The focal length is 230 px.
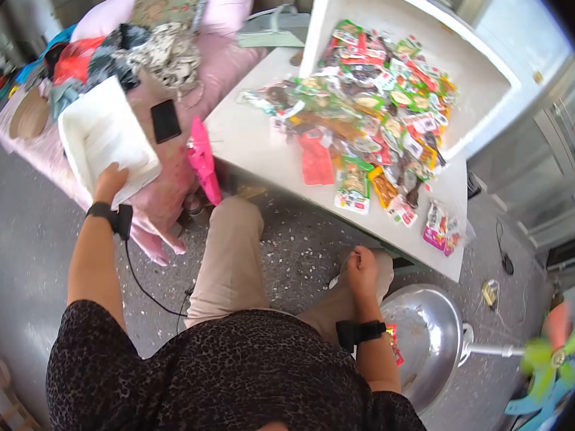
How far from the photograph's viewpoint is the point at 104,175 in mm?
388

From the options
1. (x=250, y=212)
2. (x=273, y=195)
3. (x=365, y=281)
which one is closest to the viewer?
(x=365, y=281)

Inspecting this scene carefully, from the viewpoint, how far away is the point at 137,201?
48.3 cm

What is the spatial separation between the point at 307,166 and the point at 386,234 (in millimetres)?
239

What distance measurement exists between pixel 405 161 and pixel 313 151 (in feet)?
0.781

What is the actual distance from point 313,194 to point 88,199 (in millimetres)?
551

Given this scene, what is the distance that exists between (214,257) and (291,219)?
1.782 ft

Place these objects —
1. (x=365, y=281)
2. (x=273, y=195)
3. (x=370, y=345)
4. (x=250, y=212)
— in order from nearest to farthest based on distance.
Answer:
1. (x=370, y=345)
2. (x=365, y=281)
3. (x=250, y=212)
4. (x=273, y=195)

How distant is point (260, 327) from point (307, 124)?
48.1 cm

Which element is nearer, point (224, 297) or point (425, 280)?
point (224, 297)

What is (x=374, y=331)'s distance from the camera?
1.260 feet

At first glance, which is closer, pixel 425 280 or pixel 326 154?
pixel 326 154

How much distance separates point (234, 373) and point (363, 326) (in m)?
0.292

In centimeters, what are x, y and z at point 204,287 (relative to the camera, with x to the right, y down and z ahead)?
(-17.0, 15.0, 44.1)

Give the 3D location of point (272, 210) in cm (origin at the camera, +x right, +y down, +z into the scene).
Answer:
(-6.3, -2.3, 95.9)

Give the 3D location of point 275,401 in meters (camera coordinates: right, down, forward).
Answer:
(-0.006, 0.178, 0.169)

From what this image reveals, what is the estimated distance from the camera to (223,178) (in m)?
0.634

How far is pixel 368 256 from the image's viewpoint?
17.94 inches

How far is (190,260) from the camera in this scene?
33.39 inches

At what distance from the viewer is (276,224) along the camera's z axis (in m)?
0.955

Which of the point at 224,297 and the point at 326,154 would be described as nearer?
the point at 224,297

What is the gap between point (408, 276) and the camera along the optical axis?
970mm

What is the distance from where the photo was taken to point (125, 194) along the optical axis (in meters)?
0.454
